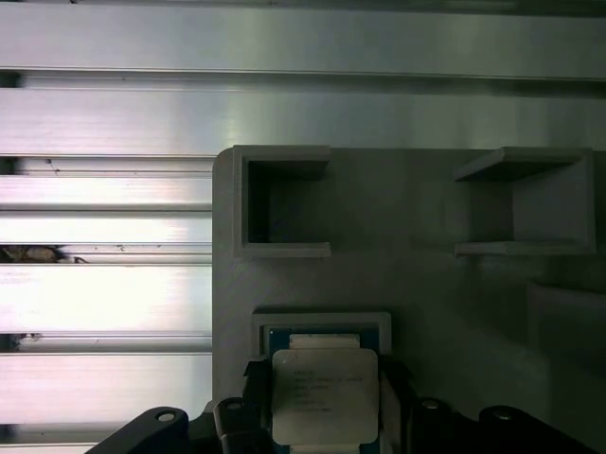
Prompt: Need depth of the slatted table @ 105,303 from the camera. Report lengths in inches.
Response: It's roughly 6.6in from the lens.

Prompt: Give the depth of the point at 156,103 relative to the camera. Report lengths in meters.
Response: 0.171m or so.

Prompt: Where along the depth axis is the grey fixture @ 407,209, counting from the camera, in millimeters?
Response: Estimated at 167mm.

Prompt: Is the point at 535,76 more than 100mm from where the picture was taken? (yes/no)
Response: yes

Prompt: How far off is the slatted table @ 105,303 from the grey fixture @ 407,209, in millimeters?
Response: They're about 142mm apart.

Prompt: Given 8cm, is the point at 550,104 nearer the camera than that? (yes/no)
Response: no

